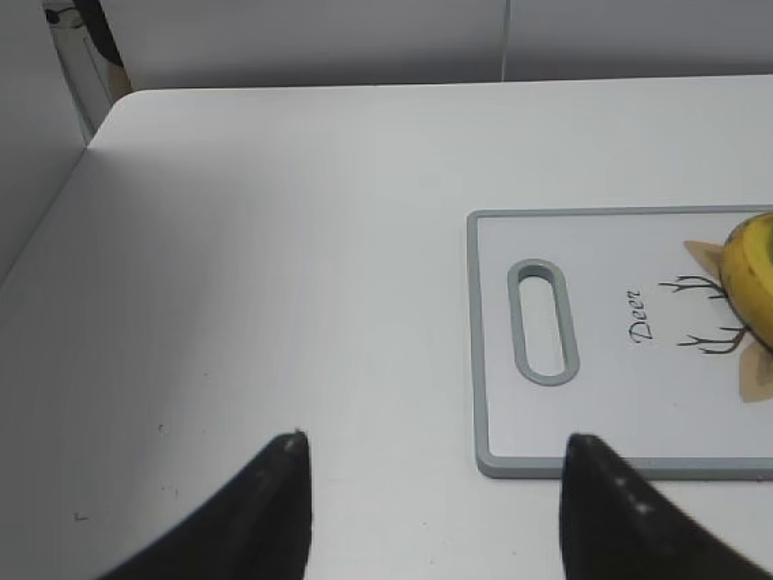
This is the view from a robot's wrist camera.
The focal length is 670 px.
Only counting the approach direction, the grey handle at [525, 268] is forward of the fingertip plane by 36.6 cm.
Counting only the direction the gripper points, the cutting board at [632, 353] is ahead of the jaw tips by 29.5 cm.
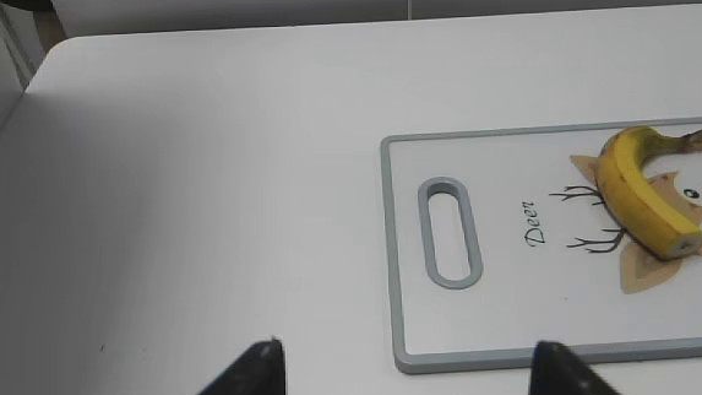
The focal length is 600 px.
Only counting the approach direction, the handle is forward of the fingertip plane by 37.0 cm.
Counting only the direction the gripper points, the cutting board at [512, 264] is ahead of the jaw tips by 29.9 cm.
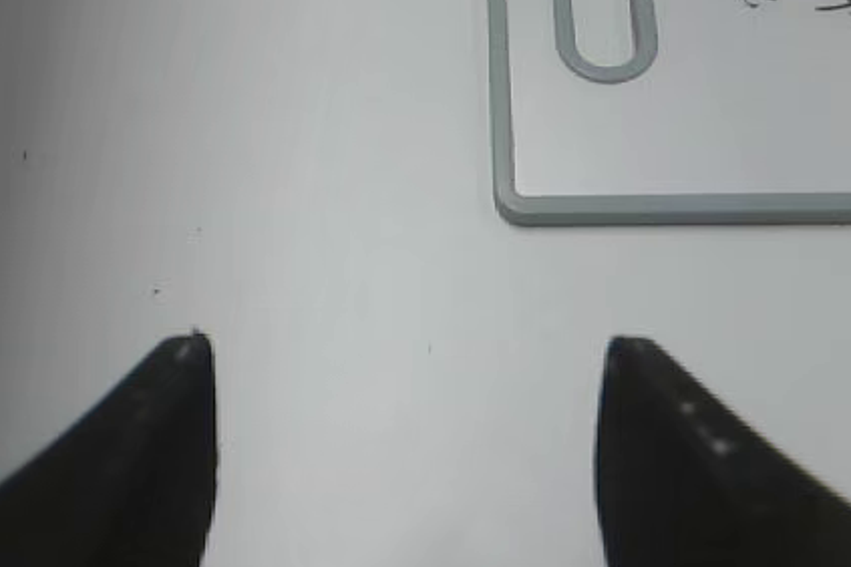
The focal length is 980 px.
Only counting the approach direction, the cutting board at [749, 103] is forward of the fingertip plane by 27.0 cm.
